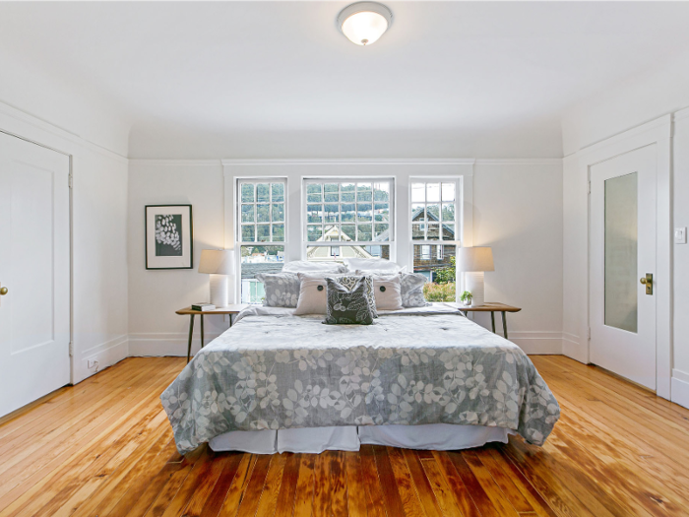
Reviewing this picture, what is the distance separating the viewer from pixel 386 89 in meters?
3.25

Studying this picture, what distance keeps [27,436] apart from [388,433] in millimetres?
2311

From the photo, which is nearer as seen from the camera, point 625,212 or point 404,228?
point 625,212

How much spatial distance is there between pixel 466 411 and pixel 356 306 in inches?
43.3

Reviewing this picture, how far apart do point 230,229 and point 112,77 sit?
1824 mm

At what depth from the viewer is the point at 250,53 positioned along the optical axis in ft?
8.69

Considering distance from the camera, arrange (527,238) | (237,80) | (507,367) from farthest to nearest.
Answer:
(527,238), (237,80), (507,367)

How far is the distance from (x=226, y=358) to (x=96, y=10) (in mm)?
2182

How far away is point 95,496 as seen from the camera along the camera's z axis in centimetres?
178

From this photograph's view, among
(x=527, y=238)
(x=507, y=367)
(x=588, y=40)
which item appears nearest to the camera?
(x=507, y=367)

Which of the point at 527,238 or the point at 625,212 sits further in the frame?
the point at 527,238

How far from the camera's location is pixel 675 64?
2.80 metres

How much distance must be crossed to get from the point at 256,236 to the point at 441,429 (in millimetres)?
3055

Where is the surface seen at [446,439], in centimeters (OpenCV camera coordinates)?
(61, 108, 220)

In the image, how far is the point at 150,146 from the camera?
4262 millimetres

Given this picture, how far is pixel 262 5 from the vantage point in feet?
6.97

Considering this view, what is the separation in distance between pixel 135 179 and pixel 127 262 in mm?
962

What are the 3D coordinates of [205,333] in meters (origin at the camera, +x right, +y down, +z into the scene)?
(-1.62, 0.87, 4.28)

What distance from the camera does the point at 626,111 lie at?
3326mm

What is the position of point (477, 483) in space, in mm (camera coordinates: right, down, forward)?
(682, 1147, 1884)

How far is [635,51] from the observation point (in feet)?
8.73

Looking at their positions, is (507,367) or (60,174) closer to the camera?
(507,367)

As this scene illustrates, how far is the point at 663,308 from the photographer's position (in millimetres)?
3002
